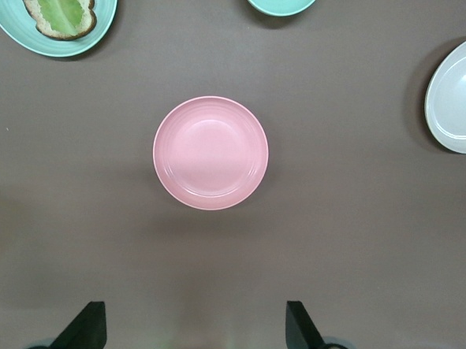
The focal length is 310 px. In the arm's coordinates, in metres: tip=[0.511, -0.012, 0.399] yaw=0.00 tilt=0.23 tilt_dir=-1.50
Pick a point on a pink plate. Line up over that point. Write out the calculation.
Pink plate: at (210, 145)
Going straight down, the gripper lands at: (206, 156)
Gap right in the image ≈ 0.008 m
Gap up in the image ≈ 0.019 m
Image right, in the arm's axes = (cos(yaw), sin(yaw)) = (cos(0.00), sin(0.00)) = (1.000, 0.000)
Image up, in the arm's axes = (-sin(yaw), cos(yaw)) = (0.000, 1.000)
Move = gap right · image right + gap up · image up = 0.008 · (1.000, 0.000) + 0.019 · (0.000, 1.000) = (0.008, 0.019) m
New position = tip + move = (0.511, -0.012) + (0.008, 0.019) = (0.519, 0.007) m
Length of the move = √(0.008² + 0.019²) = 0.021 m
Lined up before moving (within 0.02 m)? 0.021 ≥ 0.02, so no
